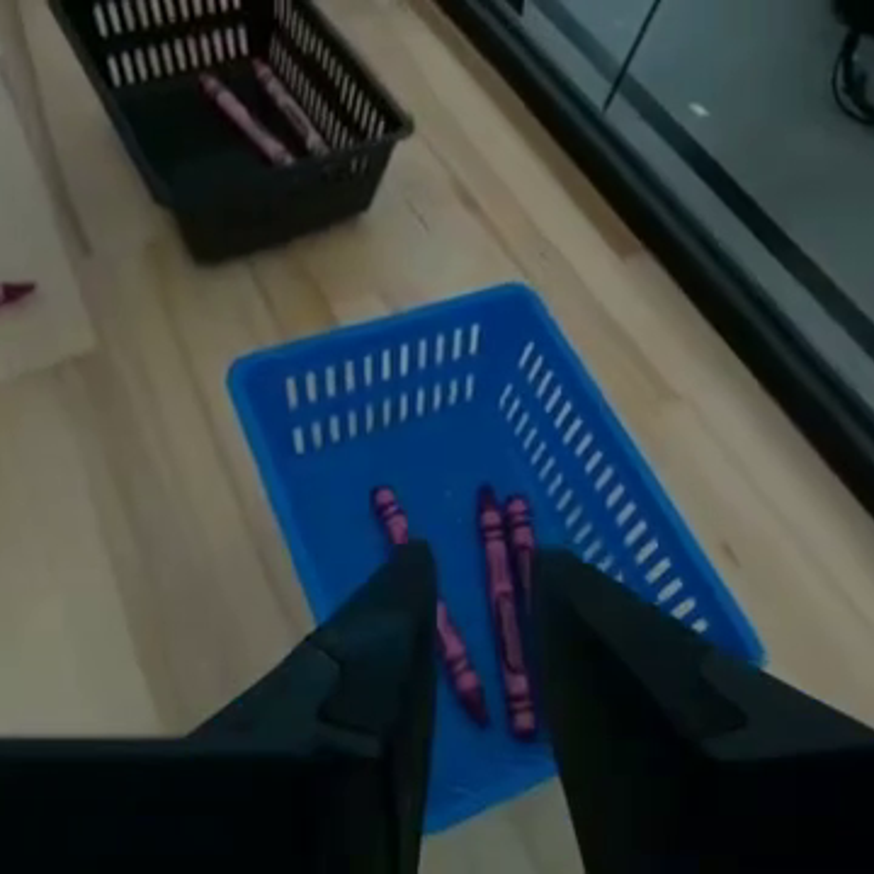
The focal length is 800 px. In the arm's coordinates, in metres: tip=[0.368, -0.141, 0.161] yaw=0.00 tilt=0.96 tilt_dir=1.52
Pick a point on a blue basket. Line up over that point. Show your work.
Blue basket: at (605, 486)
Going straight down, the gripper lands at: (405, 802)
Error right in the image ≈ 0.063 m
Error up in the image ≈ 0.092 m
Image right, in the arm's axes = (cos(yaw), sin(yaw)) = (cos(0.00), sin(0.00)) = (1.000, 0.000)
Image up, in the arm's axes = (-sin(yaw), cos(yaw)) = (0.000, 1.000)
Move = error right * image right + error up * image up = 0.063 * (1.000, 0.000) + 0.092 * (0.000, 1.000) = (0.063, 0.092) m
New position = tip + move = (0.368, -0.141) + (0.063, 0.092) = (0.431, -0.049) m
Distance to move = sqrt(0.063^2 + 0.092^2) = 0.112 m
Lined up to begin with (within 0.02 m)? 0.112 >= 0.02, so no
